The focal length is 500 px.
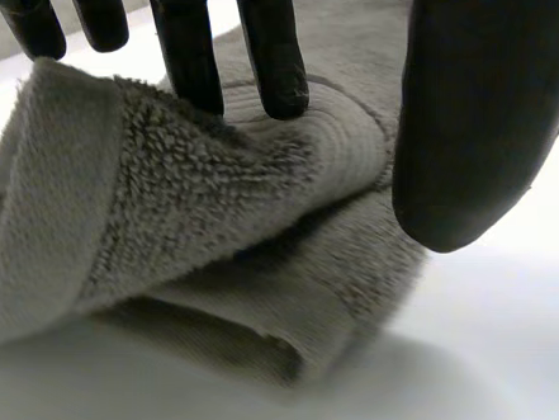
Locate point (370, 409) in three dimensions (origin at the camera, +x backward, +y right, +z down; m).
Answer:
(-0.140, 0.025, 0.055)

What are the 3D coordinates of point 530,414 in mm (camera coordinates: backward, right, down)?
(-131, 64, 52)

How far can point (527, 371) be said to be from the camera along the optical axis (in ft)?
0.46

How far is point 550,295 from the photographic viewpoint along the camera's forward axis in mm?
168

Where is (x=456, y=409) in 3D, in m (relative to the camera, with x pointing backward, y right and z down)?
(-0.135, 0.047, 0.052)

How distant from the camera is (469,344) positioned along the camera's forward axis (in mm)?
152

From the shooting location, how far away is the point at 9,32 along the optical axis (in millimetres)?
678

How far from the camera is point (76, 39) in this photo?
71.8cm

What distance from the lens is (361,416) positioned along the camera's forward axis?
0.455 ft

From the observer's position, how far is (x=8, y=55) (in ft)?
2.23

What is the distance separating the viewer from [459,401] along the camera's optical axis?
137 mm

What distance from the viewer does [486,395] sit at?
13.7 cm
